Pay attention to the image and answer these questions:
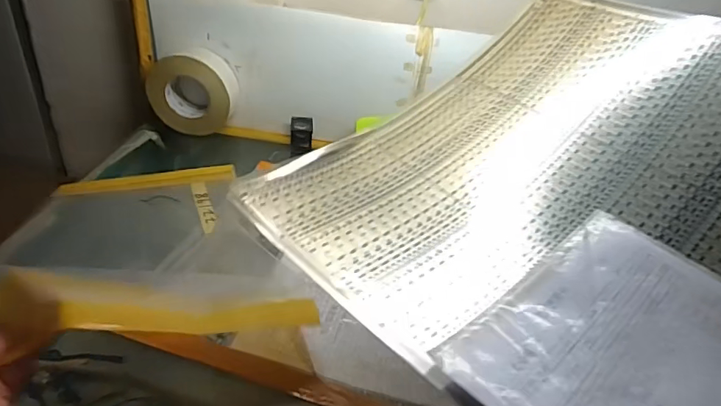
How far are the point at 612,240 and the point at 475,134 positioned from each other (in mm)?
155

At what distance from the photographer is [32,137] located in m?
1.18

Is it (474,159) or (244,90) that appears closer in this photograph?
(474,159)

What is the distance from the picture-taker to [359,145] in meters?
0.44

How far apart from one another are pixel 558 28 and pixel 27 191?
3.942ft

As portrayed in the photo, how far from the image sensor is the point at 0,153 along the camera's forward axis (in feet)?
3.70

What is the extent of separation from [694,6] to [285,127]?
771mm

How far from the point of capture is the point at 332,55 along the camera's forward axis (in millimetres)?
858

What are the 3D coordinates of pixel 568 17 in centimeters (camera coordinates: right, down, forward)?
(22.0, -19.7, 51.2)

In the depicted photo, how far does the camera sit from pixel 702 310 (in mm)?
320

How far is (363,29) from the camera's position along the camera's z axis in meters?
0.83

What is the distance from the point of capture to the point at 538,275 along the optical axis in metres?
0.33

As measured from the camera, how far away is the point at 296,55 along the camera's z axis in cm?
86.0

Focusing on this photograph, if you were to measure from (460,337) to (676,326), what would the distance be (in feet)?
0.49

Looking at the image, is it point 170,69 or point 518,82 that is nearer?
point 518,82

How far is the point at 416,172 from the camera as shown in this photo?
1.373 feet

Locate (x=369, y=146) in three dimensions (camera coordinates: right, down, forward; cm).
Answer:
(0.8, -5.1, 44.2)

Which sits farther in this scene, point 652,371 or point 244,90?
point 244,90

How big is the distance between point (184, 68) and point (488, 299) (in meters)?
0.70

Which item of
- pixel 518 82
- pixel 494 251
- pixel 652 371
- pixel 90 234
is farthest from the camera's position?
pixel 90 234

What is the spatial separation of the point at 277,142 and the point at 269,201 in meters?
0.56

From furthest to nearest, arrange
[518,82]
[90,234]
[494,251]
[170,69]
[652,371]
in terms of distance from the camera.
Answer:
[170,69] → [90,234] → [518,82] → [494,251] → [652,371]

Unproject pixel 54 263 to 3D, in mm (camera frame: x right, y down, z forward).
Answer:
(-420, 83, 664)
